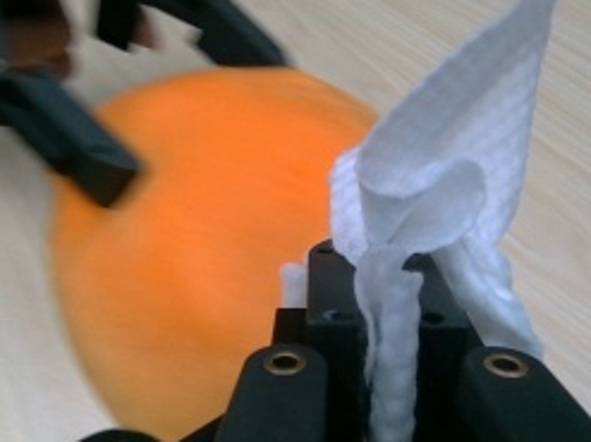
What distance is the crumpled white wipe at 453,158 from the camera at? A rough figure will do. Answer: 10 centimeters
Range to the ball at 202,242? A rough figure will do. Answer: 11 centimeters
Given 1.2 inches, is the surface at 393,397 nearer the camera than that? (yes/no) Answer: no
